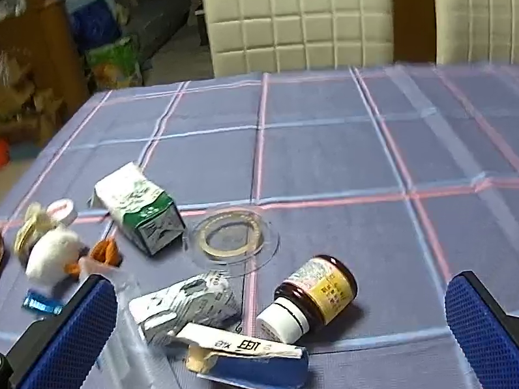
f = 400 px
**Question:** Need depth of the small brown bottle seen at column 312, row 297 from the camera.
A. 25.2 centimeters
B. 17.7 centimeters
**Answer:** A

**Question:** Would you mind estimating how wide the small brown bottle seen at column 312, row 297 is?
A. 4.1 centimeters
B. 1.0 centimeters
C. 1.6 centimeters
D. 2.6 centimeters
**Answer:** A

